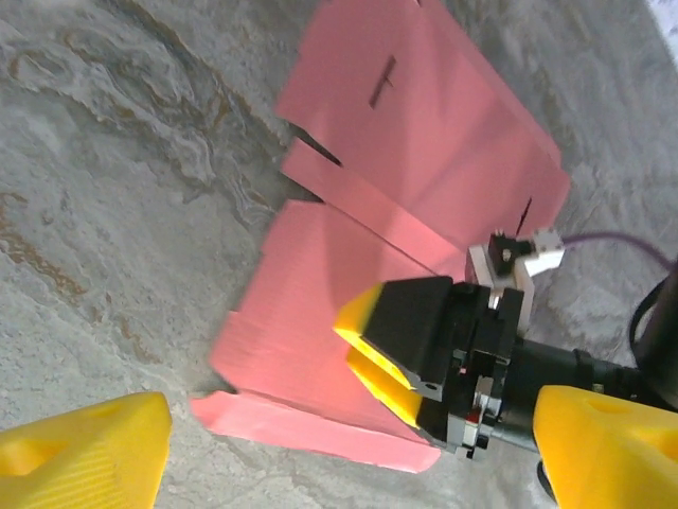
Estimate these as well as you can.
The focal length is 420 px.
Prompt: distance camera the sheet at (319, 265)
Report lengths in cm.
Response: 27.9cm.

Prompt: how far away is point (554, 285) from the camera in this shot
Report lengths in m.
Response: 0.445m.

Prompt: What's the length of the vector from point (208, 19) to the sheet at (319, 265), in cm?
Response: 15.6cm.

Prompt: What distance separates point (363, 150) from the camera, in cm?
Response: 28.8cm.

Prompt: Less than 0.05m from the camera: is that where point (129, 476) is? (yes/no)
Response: No.

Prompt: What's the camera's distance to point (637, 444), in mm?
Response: 64mm.

